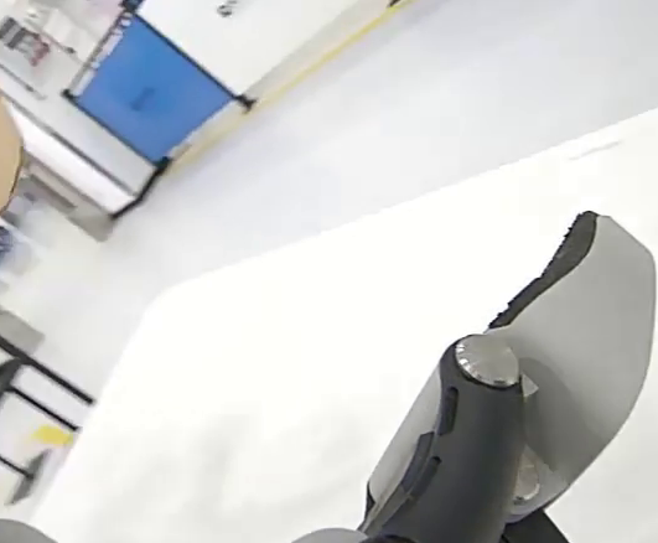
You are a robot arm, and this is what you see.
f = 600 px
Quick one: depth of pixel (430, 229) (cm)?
That's 45.6 cm.
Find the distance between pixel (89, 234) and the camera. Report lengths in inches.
Somewhere near 186.3 in.
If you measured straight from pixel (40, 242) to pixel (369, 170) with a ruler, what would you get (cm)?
approx 356.1 cm
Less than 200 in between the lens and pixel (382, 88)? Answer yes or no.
yes
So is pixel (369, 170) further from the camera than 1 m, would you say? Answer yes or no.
yes
